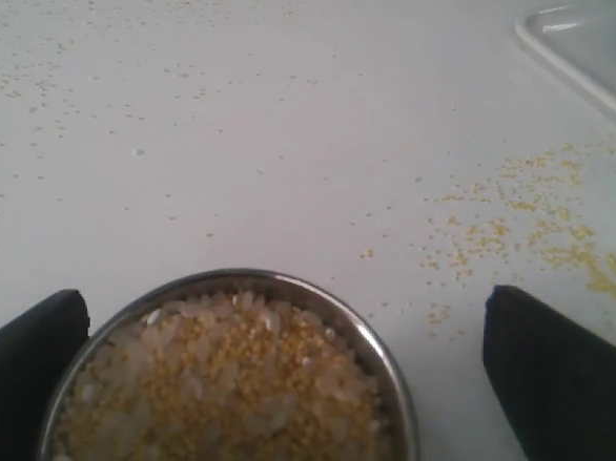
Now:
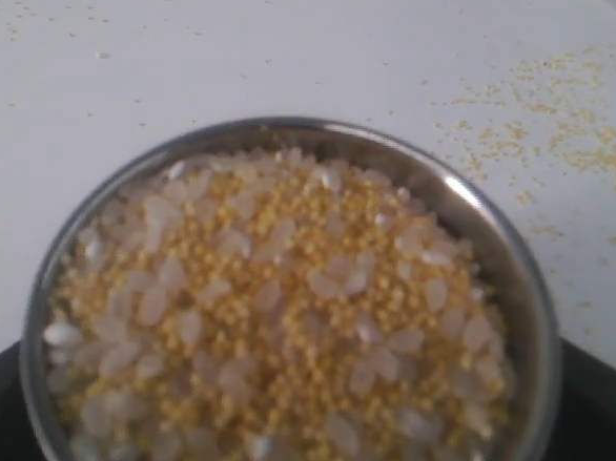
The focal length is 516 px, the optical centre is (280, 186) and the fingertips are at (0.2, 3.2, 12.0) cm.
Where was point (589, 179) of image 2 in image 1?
[562, 275]
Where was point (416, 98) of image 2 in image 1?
[411, 194]
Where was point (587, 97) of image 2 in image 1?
[564, 195]
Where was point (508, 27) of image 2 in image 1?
[495, 126]
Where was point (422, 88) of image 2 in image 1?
[416, 185]
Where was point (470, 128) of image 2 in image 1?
[458, 224]
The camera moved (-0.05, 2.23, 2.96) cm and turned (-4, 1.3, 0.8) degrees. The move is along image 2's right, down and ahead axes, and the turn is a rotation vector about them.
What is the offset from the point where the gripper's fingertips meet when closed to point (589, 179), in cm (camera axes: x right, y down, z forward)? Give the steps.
Match in image 1: (562, 275)
Lens distortion: small
With the camera's turn undone = (562, 275) rotated by (4, -1.3, -0.8) degrees = (545, 234)
Shift in y = 234 - 179 = 55 px
Pixels from centre = 234 - 186 = 48 px
Depth = (focal length · move down - pixels from centre · move ahead) / shift = (516 · 2.23 - 48 · 2.96) / 55 = (1150.68 - 142.08) / 55 = 1008.6 / 55 = 18.3 cm
Right of the camera = (x - centre x) · depth / focal length = (589 - 280) · 18.3 / 516 = 11.0 cm
Down from the camera = (y - centre y) · depth / focal length = (179 - 186) · 18.3 / 516 = -0.2 cm
From the fingertips = (right, down, depth) - fingertips = (11.0, -0.2, 18.3) - (0.2, 3.2, 12.0) = (10.8, -3.4, 6.3) cm
If I closed now, would that point be between the fingertips? no
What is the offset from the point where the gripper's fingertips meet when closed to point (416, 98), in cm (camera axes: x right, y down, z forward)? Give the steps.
Match in image 1: (411, 194)
Lens distortion: small
With the camera's turn undone = (411, 194) rotated by (4, -1.3, -0.8) degrees = (399, 156)
Shift in y = 156 - 98 = 58 px
Pixels from centre = 156 - 186 = -30 px
Depth = (focal length · move down - pixels from centre · move ahead) / shift = (516 · 2.23 - (-30) · 2.96) / 58 = (1150.68 - (-88.8)) / 58 = 1239.48 / 58 = 21.4 cm
Right of the camera = (x - centre x) · depth / focal length = (416 - 280) · 21.4 / 516 = 5.6 cm
Down from the camera = (y - centre y) · depth / focal length = (98 - 186) · 21.4 / 516 = -3.6 cm
From the fingertips = (right, down, depth) - fingertips = (5.6, -3.6, 21.4) - (0.2, 3.2, 12.0) = (5.4, -6.8, 9.4) cm
If I closed now, would that point be between the fingertips? no
